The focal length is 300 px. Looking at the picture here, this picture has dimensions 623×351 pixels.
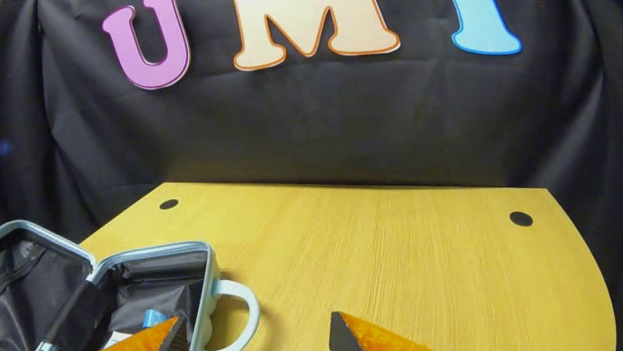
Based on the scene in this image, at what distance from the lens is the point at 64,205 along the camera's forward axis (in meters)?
0.90

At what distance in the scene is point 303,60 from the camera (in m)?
0.64

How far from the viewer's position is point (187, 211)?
712 millimetres

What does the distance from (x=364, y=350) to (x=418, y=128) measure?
633 millimetres

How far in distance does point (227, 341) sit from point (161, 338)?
29.6cm

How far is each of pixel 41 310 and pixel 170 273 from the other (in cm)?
26.5

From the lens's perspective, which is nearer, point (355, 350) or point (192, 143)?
point (355, 350)

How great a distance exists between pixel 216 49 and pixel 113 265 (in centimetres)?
62.3

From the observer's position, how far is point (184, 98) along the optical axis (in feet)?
2.42

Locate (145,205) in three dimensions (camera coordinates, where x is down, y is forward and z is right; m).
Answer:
(0.097, 0.759, -0.485)

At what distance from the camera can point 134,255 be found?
1.357 ft

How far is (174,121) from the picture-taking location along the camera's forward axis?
0.78 m

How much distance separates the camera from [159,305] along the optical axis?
371 mm

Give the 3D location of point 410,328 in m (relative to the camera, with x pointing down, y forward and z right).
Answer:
(0.228, 0.333, 0.146)

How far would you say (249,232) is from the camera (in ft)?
1.97

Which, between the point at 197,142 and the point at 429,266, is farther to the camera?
the point at 197,142

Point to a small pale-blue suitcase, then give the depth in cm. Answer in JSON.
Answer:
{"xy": [74, 299], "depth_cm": 28.7}

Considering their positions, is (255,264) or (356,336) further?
(255,264)
